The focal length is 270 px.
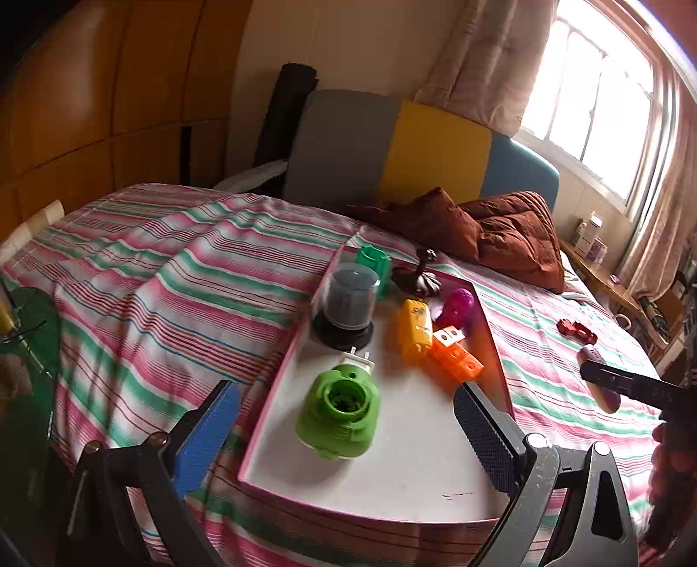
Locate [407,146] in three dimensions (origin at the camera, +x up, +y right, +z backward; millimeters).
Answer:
(591, 229, -854)

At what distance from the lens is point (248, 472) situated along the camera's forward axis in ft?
0.43

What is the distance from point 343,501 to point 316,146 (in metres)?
1.07

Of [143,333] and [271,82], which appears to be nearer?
[143,333]

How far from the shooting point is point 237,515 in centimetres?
11.4

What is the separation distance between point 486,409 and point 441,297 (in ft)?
0.90

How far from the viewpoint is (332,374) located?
179 millimetres

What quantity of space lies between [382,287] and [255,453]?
21.8 cm

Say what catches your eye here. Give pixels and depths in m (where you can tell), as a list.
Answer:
- green cup [374, 262]
- orange block [458, 361]: 0.232 m
- pink-rimmed tray [283, 370]: 0.185 m
- clear-domed black jar [348, 300]

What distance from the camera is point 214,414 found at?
87 mm

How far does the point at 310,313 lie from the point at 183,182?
1157 mm

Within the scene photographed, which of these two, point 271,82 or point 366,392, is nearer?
point 366,392

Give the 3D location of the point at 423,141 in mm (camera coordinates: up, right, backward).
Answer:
(611, 290, -837)

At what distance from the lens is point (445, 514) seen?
5.33 inches

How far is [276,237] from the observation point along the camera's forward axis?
0.40 metres

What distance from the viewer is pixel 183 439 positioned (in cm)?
6.6

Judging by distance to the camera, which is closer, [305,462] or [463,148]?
[305,462]

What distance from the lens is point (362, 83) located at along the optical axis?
91.6cm
